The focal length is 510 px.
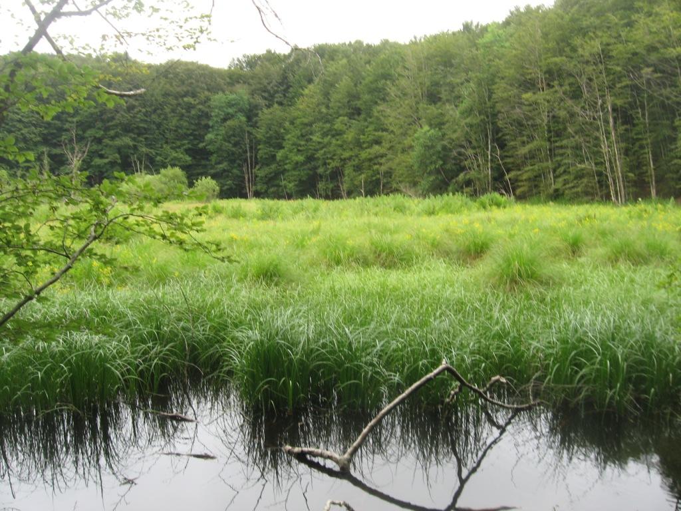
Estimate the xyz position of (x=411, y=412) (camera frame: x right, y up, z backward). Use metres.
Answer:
(0.50, -1.11, -3.58)

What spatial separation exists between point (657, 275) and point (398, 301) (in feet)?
9.67

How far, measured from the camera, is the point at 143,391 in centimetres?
403

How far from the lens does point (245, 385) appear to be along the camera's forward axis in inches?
147

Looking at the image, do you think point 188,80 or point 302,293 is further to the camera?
point 188,80

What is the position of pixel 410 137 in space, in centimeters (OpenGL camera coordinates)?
(413, 695, -2980)

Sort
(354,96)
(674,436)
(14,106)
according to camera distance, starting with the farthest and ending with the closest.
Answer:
(354,96), (674,436), (14,106)

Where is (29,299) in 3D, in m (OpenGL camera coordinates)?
(-1.52, -0.22, -2.48)

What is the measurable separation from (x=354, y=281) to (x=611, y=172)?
766 inches

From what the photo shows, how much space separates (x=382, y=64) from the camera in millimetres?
33594

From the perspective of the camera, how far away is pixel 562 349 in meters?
3.72

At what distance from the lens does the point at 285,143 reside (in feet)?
126

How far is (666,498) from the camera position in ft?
8.60

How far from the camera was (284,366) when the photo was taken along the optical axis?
3.72 metres

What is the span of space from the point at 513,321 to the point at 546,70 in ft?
76.4

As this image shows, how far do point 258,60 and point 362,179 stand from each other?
47.6ft

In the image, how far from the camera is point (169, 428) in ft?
11.9

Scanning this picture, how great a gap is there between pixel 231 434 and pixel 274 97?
38502mm

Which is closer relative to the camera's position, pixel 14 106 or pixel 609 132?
pixel 14 106

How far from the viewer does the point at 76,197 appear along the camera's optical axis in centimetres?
256

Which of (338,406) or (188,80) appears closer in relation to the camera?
(338,406)

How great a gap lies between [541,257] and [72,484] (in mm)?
5673

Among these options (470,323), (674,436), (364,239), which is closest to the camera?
(674,436)
